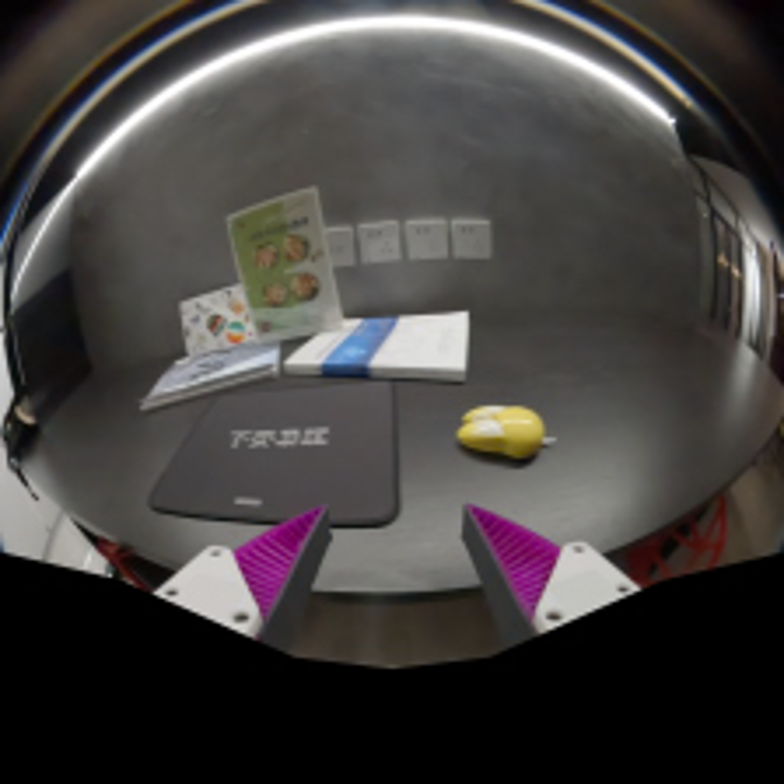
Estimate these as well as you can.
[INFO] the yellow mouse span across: 1.9 inches
